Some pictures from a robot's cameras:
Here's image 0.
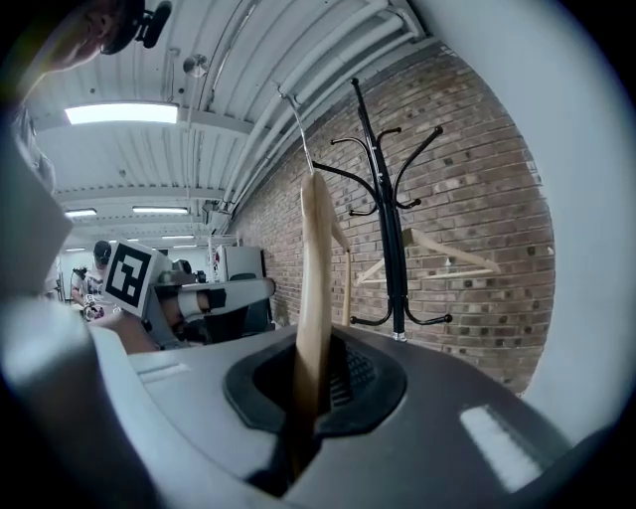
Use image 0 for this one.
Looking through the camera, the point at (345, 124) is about 36.0 inches away.
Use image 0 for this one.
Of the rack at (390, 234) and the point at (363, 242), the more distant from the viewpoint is the point at (363, 242).
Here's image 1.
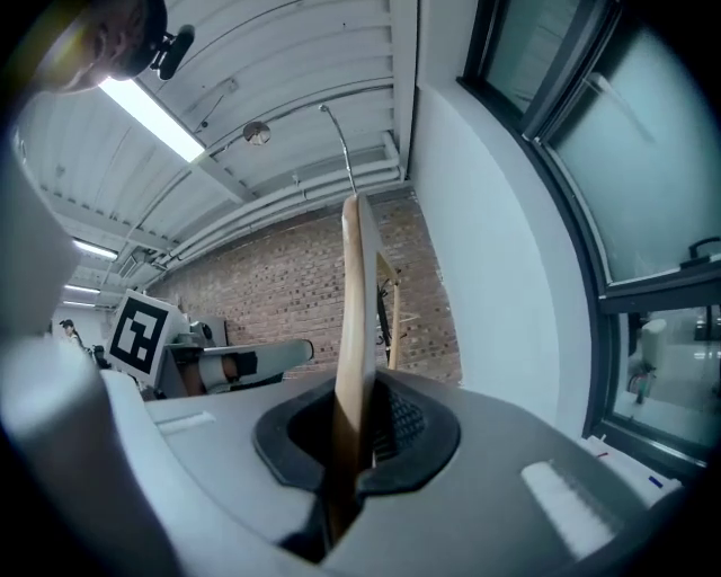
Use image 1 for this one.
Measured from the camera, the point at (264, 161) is 52.7 inches away.
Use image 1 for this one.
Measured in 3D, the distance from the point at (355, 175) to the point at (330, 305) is 49.3 inches.
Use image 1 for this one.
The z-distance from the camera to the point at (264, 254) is 71.9 inches.
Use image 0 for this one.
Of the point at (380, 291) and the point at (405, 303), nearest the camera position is the point at (405, 303).
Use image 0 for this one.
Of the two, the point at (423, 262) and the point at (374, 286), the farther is the point at (374, 286).
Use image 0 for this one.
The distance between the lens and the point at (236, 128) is 48.0 inches.
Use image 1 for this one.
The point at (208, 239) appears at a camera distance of 66.0 inches.
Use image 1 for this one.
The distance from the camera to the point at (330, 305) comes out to 64.5 inches.
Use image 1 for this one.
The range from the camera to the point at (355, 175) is 54.7 inches.
